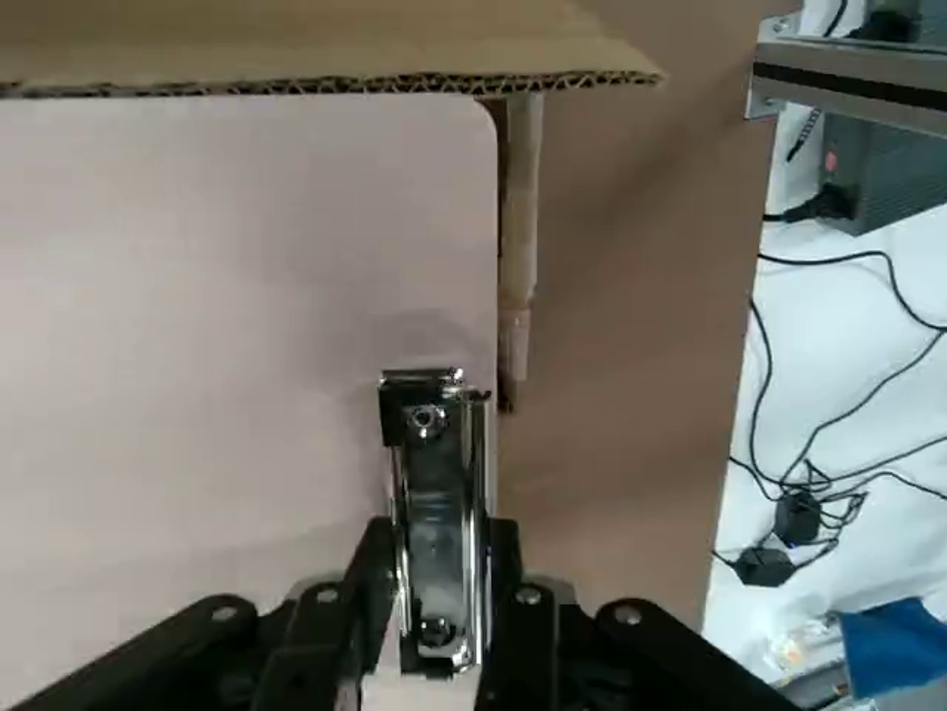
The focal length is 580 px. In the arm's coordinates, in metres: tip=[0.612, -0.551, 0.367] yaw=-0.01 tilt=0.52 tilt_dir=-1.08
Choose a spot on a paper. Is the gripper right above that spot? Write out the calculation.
Paper: at (224, 328)
Spot straight below the gripper: (445, 550)
Error right in the picture ~ -0.047 m
Error up in the picture ~ 0.058 m
Picture right, in the arm's axes = (cos(yaw), sin(yaw)) = (cos(-0.01), sin(-0.01)) = (1.000, -0.010)
Picture up, in the arm's axes = (-sin(yaw), cos(yaw)) = (0.010, 1.000)
Move = error right * picture right + error up * picture up = -0.047 * (1.000, -0.010) + 0.058 * (0.010, 1.000) = (-0.046, 0.058) m
Target = tip + move = (0.612, -0.551) + (-0.046, 0.058) = (0.566, -0.493) m
Length of the move = sqrt((-0.046)**2 + 0.058**2) = 0.074 m
Lined up (within 0.02 m)? 0.074 >= 0.02, so no
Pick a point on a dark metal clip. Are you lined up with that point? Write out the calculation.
Dark metal clip: at (431, 446)
Spot straight below the gripper: (445, 550)
Error right in the picture ~ -0.001 m
Error up in the picture ~ 0.035 m
Picture right, in the arm's axes = (cos(yaw), sin(yaw)) = (cos(-0.01), sin(-0.01)) = (1.000, -0.010)
Picture up, in the arm's axes = (-sin(yaw), cos(yaw)) = (0.010, 1.000)
Move = error right * picture right + error up * picture up = -0.001 * (1.000, -0.010) + 0.035 * (0.010, 1.000) = (-0.001, 0.035) m
Target = tip + move = (0.612, -0.551) + (-0.001, 0.035) = (0.611, -0.516) m
Length of the move = sqrt((-0.001)**2 + 0.035**2) = 0.035 m
Lined up (within 0.02 m)? 0.035 >= 0.02, so no
